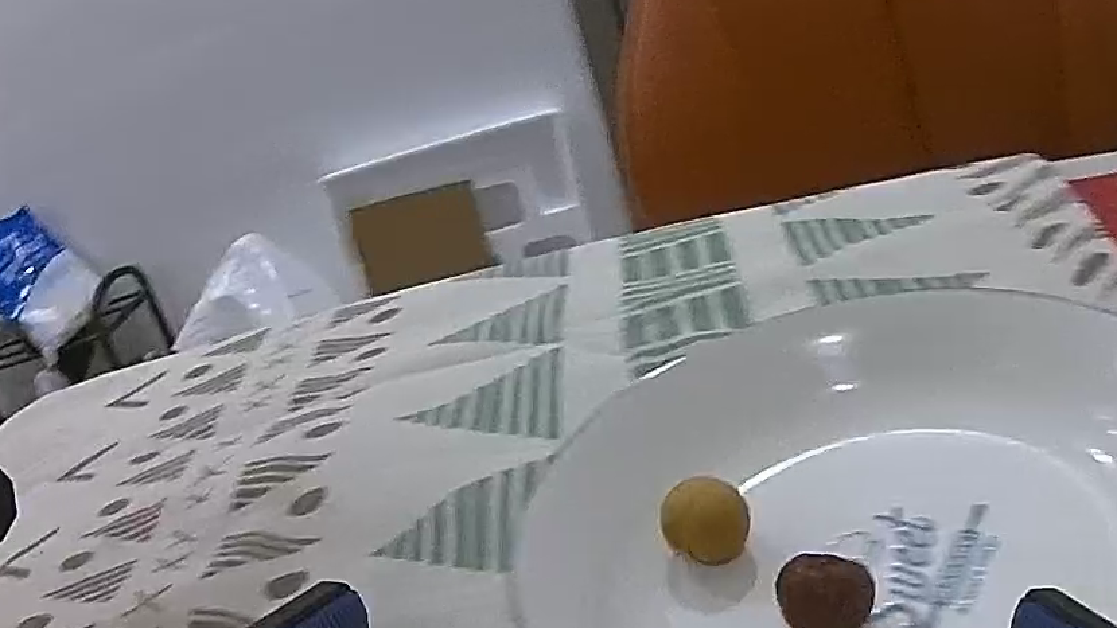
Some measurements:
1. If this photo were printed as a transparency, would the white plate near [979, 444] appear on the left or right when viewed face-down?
left
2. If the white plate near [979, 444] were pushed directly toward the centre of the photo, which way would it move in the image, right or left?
left
